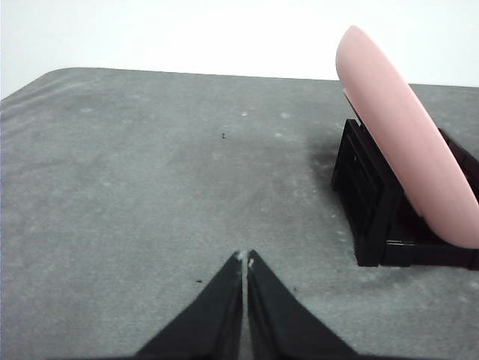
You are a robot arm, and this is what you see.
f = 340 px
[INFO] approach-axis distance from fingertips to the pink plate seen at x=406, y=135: 8.5 centimetres
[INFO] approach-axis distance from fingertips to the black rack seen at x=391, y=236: 13.5 centimetres
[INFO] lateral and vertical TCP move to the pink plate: 9.0 centimetres to the right, then 2.7 centimetres up
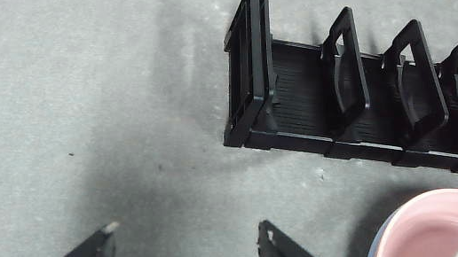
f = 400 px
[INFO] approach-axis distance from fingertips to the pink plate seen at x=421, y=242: 18.4 centimetres
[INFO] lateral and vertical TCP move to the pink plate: 19.6 centimetres to the right, then 13.1 centimetres down
